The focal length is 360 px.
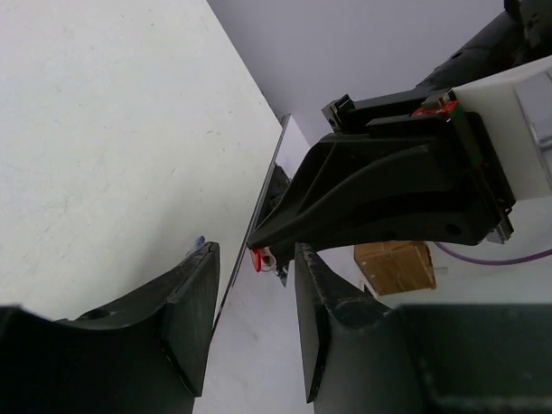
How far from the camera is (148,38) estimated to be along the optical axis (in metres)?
0.464

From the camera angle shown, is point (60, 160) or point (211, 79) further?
point (211, 79)

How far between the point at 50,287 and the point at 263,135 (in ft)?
1.564

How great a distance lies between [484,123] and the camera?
14.0 cm

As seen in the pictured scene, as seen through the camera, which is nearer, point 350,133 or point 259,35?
point 350,133

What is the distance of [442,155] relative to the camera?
0.140m

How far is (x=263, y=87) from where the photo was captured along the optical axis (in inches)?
30.98

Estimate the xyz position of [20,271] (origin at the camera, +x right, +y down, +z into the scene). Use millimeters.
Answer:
(-197, 50, 266)

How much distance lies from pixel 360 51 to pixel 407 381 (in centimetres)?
75.7

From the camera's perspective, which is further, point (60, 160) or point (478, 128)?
point (60, 160)

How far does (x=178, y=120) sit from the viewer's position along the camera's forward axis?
477 mm

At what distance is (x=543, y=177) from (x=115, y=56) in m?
0.426

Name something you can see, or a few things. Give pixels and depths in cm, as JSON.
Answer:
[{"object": "red pen", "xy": [257, 258], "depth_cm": 20.2}]

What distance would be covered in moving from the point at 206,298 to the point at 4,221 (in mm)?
238

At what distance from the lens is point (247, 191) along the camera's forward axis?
58.4cm

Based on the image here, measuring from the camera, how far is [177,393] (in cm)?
8.3

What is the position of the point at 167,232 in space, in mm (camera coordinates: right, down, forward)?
(-126, 30, 409)

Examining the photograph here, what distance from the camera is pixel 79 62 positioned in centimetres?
36.1
